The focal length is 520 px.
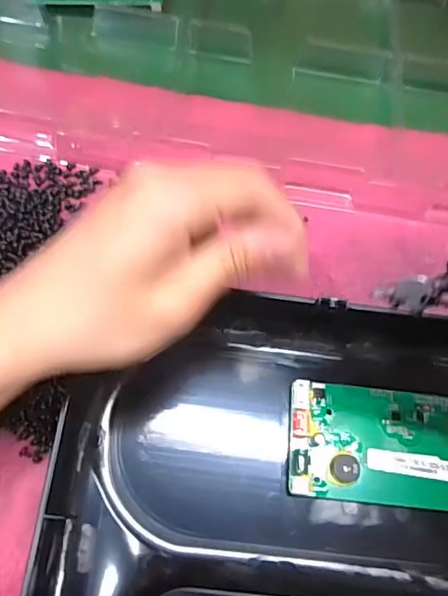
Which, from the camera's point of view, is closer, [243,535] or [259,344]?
[243,535]

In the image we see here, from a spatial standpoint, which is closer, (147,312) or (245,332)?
(147,312)

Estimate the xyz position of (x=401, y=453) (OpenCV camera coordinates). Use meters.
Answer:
(0.094, 0.083, 0.280)

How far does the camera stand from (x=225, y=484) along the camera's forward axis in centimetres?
27.3

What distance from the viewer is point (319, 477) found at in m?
0.271

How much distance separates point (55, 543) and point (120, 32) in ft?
1.121

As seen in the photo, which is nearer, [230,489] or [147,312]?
[147,312]

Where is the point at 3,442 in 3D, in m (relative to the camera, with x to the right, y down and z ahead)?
(-0.116, 0.076, 0.267)

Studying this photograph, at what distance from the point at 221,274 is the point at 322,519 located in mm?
152

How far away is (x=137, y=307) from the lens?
19.0 cm

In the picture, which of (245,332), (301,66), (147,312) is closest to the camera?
(147,312)

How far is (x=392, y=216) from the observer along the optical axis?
353mm

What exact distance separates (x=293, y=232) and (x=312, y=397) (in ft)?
0.388

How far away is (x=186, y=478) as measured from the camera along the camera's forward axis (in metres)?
0.273

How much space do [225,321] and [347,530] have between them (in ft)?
0.421

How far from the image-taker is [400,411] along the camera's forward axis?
0.952ft

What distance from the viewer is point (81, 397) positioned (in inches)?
10.40

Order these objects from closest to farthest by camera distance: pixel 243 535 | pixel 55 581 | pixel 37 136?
pixel 55 581 < pixel 243 535 < pixel 37 136

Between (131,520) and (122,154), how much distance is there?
22.7 cm

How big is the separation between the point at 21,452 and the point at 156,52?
0.299 metres

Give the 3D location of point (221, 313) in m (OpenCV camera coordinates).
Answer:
(-0.002, 0.009, 0.302)

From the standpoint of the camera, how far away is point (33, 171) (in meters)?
0.330

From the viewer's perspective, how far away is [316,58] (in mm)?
394
